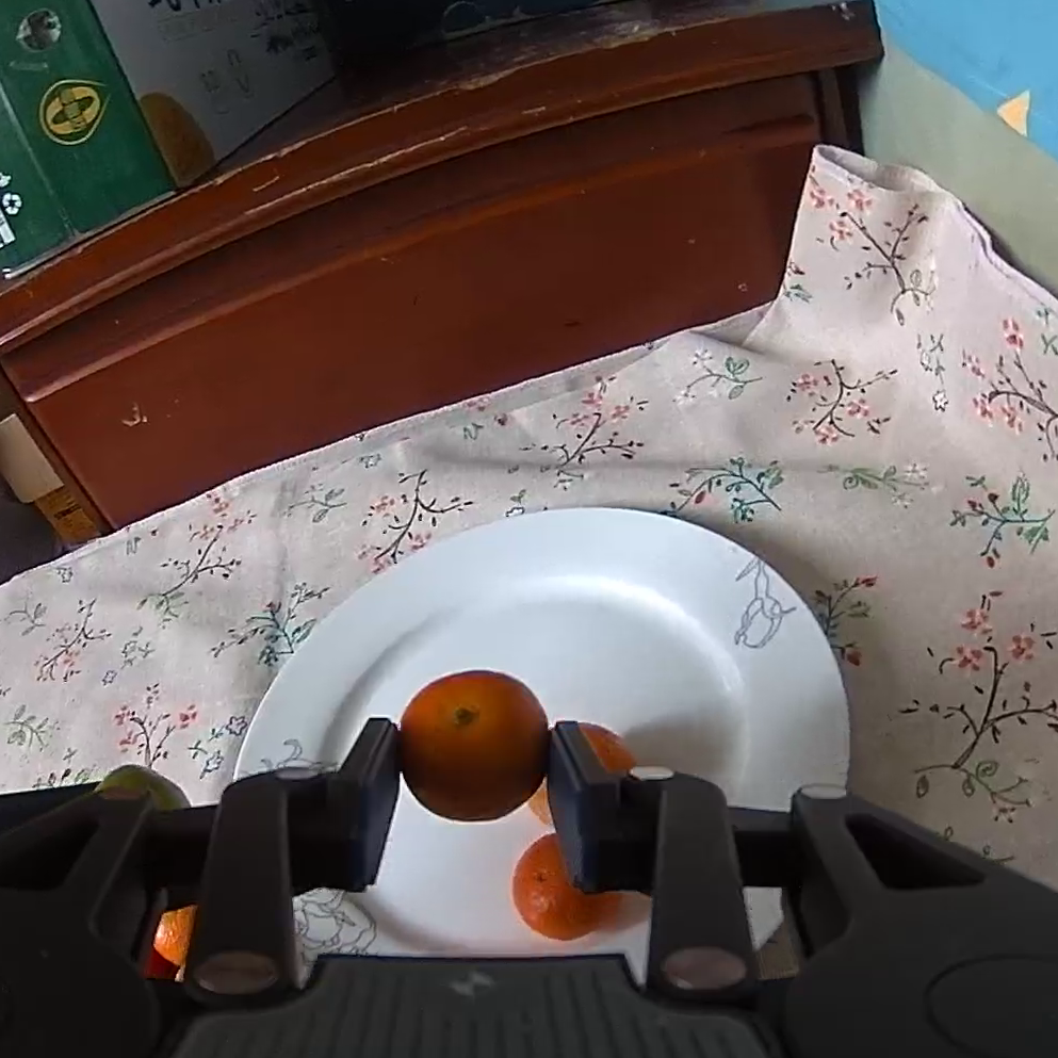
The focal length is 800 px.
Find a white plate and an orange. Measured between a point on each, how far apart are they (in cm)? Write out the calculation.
White plate: at (648, 627), depth: about 27.0 cm
Orange: at (476, 737), depth: about 13.5 cm
Offset across the image: about 6.1 cm
Depth offset = 27.0 - 13.5 = 13.5 cm
Total distance = sqrt(offset across the image^2 + depth offset^2) = sqrt(6.1^2 + 13.5^2) = 14.8 cm
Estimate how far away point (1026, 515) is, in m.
0.24
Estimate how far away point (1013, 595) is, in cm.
22.7
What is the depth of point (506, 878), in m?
0.23
